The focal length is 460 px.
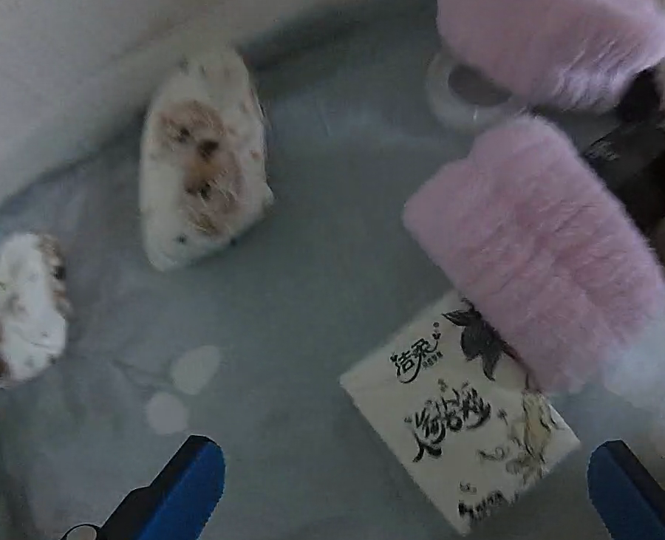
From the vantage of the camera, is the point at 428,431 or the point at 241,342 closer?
the point at 428,431

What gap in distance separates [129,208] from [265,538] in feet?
0.617

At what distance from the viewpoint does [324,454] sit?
170mm

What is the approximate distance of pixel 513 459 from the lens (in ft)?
0.460

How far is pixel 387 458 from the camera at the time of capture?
160 millimetres

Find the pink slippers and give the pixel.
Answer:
(533, 255)

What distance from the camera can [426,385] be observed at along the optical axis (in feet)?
0.522

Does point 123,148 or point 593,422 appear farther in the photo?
point 123,148

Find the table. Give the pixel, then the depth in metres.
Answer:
(275,323), 0.190 metres

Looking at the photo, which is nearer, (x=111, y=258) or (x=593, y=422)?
(x=593, y=422)

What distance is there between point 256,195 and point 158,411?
0.377 ft

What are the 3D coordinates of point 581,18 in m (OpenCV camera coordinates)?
(0.089, -0.101, 0.137)

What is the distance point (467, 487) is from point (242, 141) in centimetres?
16.5

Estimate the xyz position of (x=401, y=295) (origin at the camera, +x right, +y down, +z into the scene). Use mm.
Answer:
(26, 10, 170)

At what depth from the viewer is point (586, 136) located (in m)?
0.154

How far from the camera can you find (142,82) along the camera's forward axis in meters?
0.196

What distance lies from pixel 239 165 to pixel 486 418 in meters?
0.140

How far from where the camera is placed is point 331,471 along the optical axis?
0.167m

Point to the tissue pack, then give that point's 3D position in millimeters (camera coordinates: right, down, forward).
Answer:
[458, 414], at (45, 51, 152)

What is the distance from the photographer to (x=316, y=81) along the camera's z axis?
209 mm
